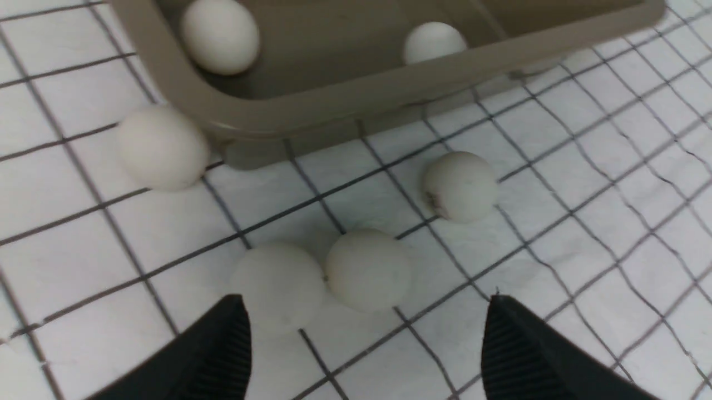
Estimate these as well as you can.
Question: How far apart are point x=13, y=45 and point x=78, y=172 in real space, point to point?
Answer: 0.09 m

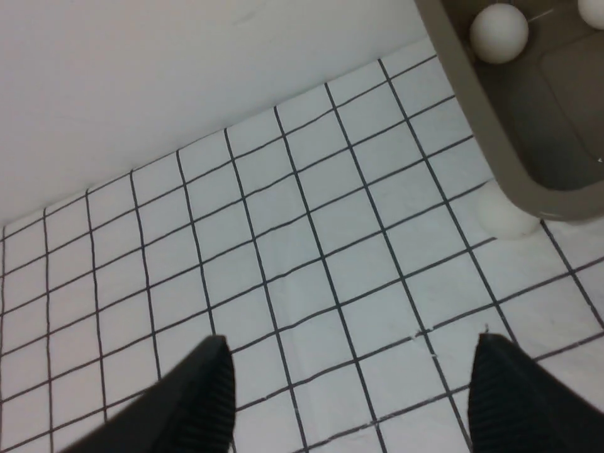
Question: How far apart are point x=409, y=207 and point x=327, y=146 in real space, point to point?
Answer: 0.09 m

